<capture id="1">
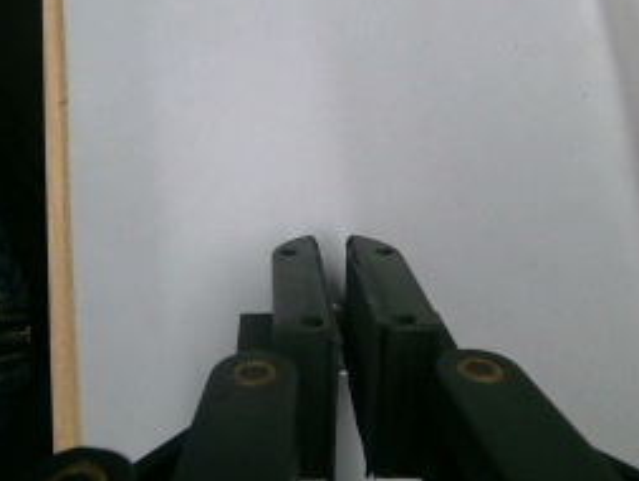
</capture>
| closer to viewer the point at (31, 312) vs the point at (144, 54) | the point at (144, 54) |
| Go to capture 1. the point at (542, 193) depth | 11.6 cm |
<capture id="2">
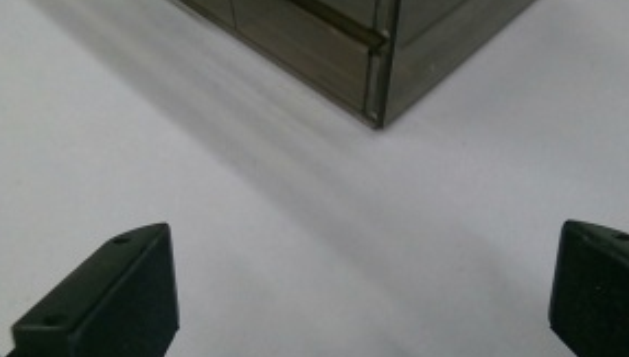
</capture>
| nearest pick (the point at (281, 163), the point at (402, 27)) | the point at (402, 27) |
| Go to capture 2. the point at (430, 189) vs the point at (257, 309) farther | the point at (430, 189) |
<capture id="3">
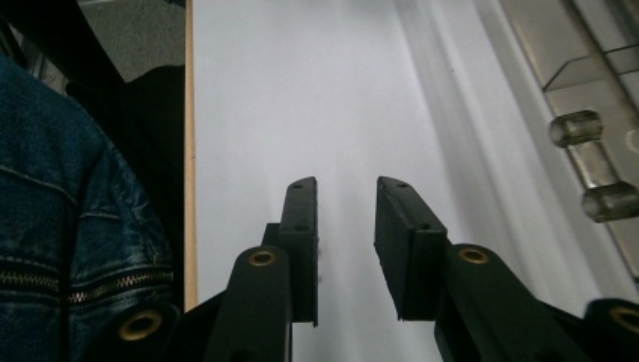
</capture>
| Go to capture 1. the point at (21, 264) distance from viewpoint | 19.9 cm |
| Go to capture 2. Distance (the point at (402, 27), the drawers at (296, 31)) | 4.6 cm |
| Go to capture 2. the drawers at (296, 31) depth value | 17.7 cm |
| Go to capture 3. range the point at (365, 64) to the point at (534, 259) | 12.1 cm |
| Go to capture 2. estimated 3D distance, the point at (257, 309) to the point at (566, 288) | 8.3 cm |
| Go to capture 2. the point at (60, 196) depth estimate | 16.4 cm |
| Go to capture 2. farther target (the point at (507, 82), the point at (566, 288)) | the point at (507, 82) |
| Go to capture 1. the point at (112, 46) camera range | 12.2 cm |
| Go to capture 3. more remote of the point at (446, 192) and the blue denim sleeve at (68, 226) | the blue denim sleeve at (68, 226) |
